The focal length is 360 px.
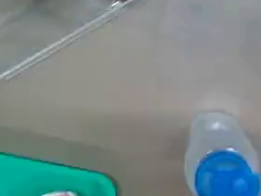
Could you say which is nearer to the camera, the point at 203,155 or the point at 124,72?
the point at 203,155

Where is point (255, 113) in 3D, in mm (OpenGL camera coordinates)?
(210, -26, -581)

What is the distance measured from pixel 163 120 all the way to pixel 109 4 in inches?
8.31

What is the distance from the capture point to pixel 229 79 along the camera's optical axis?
0.584m

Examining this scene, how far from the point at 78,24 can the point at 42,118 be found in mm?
171

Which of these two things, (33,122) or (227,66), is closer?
(227,66)

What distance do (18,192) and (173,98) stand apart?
0.322m

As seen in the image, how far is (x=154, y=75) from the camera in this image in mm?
608

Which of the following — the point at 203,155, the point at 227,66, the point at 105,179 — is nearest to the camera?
the point at 203,155

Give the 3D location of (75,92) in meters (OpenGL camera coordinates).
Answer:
(-0.091, 0.010, -0.637)

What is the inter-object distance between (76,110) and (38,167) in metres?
0.118

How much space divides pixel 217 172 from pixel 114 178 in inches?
12.25

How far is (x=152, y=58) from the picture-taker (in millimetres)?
605

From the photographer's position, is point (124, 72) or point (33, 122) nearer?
point (124, 72)

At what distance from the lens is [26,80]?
25.59 inches

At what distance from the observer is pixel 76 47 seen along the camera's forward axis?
24.70 inches

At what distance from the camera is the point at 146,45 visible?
605mm

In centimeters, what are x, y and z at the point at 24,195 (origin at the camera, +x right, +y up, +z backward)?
(-18.3, -17.2, -67.1)

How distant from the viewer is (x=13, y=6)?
64.0 cm

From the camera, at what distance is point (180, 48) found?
59.5cm

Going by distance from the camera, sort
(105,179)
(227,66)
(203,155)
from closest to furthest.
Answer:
(203,155), (227,66), (105,179)

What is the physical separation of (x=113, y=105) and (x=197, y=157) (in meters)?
0.260

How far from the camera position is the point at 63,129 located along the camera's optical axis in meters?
0.648
